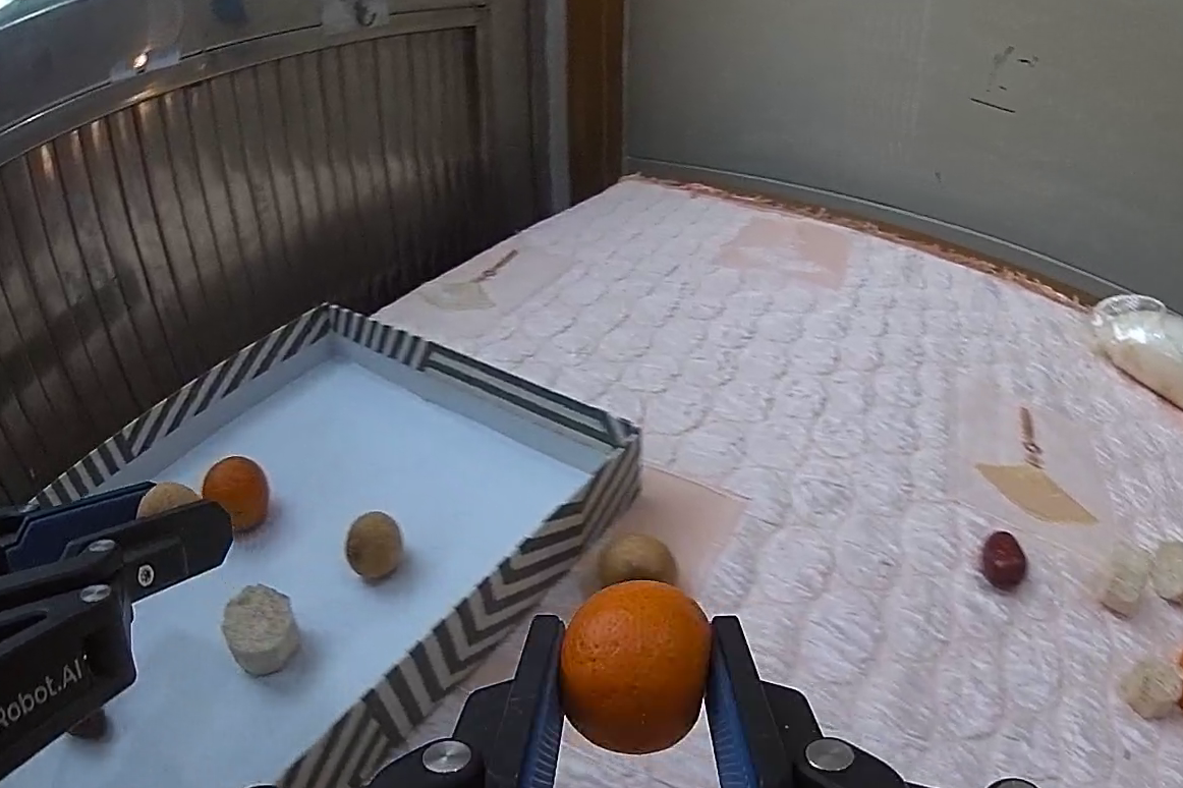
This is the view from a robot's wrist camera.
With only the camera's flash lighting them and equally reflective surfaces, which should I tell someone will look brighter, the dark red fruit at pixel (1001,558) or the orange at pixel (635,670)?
the orange
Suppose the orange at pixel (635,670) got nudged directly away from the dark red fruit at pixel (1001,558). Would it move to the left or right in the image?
left
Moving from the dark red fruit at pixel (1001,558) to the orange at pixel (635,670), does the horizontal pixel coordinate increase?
no
